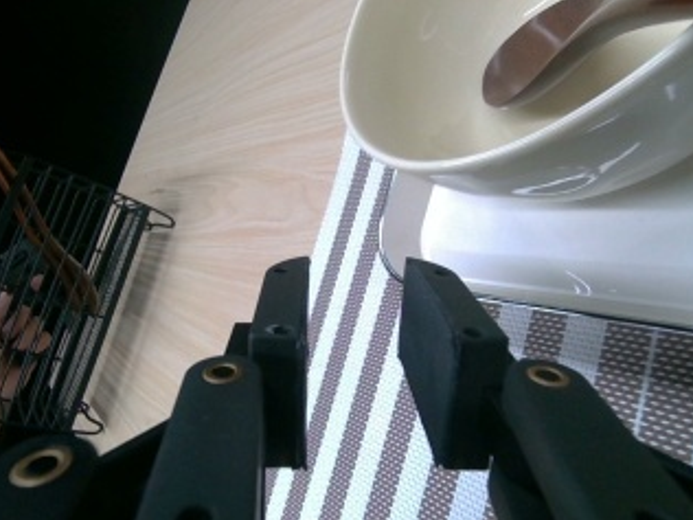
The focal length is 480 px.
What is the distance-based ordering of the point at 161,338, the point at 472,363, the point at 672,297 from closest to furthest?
the point at 472,363
the point at 672,297
the point at 161,338

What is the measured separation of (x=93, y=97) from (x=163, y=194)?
0.780m

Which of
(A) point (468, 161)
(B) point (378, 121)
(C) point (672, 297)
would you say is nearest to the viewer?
(A) point (468, 161)

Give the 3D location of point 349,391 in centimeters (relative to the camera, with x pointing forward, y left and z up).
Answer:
(20.8, -0.1, -5.7)

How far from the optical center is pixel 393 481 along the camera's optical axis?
17.7 centimetres

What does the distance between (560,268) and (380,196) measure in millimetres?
99

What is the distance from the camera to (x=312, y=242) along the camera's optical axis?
0.865 feet

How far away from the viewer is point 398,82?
167 mm

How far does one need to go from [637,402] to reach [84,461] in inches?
5.25

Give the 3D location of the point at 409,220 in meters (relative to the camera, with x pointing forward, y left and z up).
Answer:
(0.201, -0.025, 0.016)

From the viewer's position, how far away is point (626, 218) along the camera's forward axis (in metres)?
0.147

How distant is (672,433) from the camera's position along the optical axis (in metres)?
0.124

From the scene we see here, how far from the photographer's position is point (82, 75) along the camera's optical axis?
105.7 cm

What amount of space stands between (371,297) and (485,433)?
0.141m

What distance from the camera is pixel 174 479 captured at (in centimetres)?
4.9

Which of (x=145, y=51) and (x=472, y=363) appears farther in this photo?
(x=145, y=51)

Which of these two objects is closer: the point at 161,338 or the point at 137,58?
the point at 161,338

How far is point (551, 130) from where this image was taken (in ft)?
0.323

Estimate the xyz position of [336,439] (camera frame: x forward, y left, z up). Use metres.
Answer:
(0.204, 0.005, -0.077)

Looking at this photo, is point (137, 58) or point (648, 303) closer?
point (648, 303)

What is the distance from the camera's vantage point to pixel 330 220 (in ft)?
0.850

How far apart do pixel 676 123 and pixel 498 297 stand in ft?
0.249

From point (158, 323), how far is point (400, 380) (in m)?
0.265
